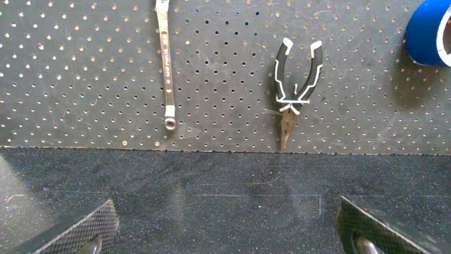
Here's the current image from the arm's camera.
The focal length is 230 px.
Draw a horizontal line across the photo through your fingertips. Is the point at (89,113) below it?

no

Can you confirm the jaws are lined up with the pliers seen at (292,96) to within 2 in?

no

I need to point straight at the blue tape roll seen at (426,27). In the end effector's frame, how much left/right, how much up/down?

0.238 m right and 0.060 m up

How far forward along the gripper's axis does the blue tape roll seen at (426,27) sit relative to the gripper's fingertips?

approx. 0.251 m

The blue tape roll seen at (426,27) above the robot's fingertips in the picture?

yes

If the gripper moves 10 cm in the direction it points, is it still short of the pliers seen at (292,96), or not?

yes

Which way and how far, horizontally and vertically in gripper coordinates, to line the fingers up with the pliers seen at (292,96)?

0.089 m right and 0.036 m down

